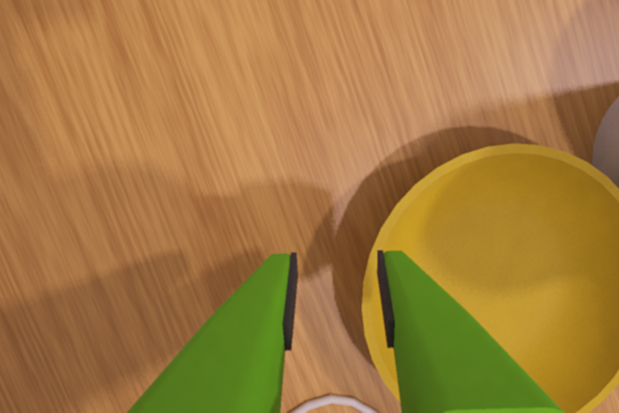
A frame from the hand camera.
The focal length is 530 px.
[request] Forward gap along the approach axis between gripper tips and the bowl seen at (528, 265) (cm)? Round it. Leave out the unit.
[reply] 4
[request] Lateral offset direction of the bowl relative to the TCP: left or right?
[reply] right
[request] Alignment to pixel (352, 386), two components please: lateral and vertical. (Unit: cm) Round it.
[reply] 1 right / 7 down
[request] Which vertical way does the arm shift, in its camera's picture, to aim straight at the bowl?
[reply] down
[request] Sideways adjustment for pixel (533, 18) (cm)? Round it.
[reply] 7 right
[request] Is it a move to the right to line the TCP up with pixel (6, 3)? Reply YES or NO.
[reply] NO
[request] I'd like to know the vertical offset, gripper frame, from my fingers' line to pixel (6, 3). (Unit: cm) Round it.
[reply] 6 up
